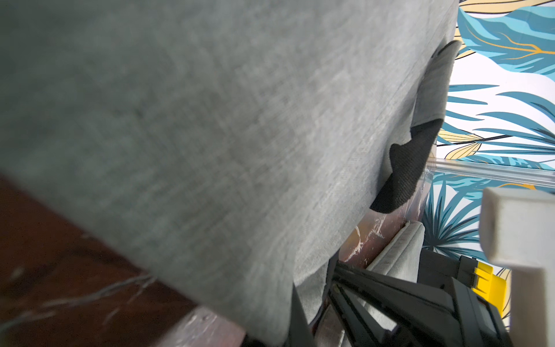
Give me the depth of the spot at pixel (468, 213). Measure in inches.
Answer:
24.9
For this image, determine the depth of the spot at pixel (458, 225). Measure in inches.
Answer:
25.0
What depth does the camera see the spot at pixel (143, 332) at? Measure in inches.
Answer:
2.7
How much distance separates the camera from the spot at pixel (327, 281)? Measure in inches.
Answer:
5.3
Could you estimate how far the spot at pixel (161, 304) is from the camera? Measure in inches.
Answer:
2.8
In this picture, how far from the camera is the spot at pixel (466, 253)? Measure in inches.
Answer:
23.5
